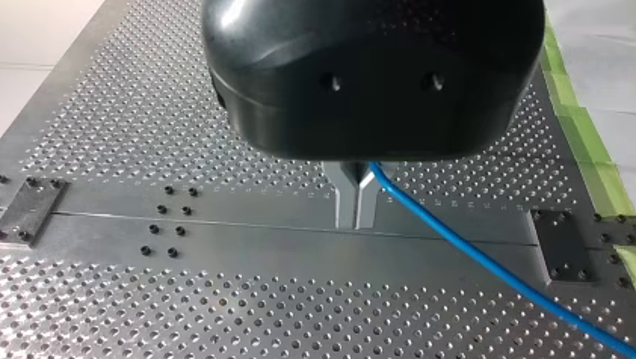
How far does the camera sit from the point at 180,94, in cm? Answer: roughly 70.8cm
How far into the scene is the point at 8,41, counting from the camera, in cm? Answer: roughly 80.5cm
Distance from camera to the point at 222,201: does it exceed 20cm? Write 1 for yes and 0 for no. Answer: 1
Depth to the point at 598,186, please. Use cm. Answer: roughly 59.4cm
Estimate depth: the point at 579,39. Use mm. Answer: roughly 840mm
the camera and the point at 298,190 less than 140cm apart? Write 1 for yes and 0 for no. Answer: 1
